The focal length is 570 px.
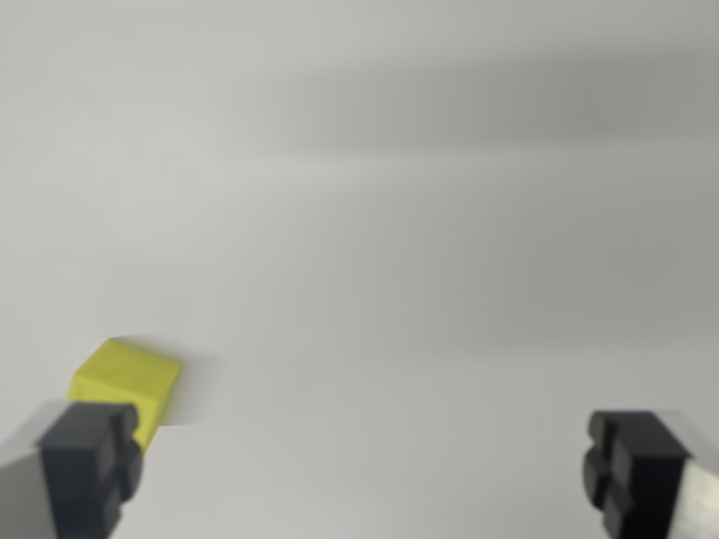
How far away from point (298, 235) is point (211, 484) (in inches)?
8.07

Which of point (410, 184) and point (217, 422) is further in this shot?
point (217, 422)

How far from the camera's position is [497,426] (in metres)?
0.422

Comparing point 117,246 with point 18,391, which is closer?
point 117,246

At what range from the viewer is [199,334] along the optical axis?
40.1 cm

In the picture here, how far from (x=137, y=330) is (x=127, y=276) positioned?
0.039 metres

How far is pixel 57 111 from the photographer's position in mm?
356

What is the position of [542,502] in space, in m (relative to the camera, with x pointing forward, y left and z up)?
(0.440, -0.133, -0.178)

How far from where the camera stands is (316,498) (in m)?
0.437

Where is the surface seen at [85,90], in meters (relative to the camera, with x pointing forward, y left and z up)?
(0.353, 0.174, 0.111)

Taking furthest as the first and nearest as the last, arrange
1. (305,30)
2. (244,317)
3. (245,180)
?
1. (244,317)
2. (245,180)
3. (305,30)

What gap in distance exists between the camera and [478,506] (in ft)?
1.441

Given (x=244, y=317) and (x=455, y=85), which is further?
(x=244, y=317)

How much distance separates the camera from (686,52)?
13.96 inches

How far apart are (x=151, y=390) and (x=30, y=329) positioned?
10.5cm

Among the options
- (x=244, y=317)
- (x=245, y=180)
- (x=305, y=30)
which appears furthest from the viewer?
(x=244, y=317)

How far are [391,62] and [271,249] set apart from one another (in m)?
0.143

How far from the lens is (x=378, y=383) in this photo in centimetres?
41.3

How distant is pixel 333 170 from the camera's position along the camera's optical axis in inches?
14.56

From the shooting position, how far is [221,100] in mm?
356

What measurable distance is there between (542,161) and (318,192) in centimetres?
14.7

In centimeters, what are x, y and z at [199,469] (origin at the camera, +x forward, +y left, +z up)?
(42.9, 12.7, -14.9)

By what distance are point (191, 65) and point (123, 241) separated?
4.85 inches
